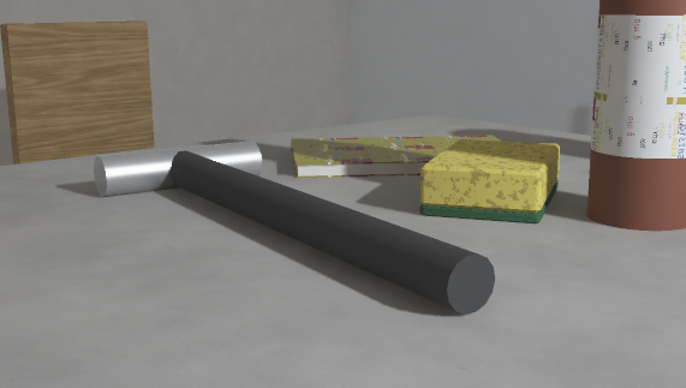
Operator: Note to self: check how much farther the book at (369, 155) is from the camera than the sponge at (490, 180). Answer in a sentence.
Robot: The difference in camera distance, the book at (369, 155) minus the sponge at (490, 180), is 16.2 centimetres.
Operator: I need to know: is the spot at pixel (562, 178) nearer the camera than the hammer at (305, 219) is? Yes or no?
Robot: no
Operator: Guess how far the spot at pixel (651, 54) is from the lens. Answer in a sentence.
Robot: In camera coordinates, the spot at pixel (651, 54) has a depth of 46.3 centimetres.
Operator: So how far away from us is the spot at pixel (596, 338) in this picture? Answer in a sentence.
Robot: From the lens, the spot at pixel (596, 338) is about 32.9 centimetres away.
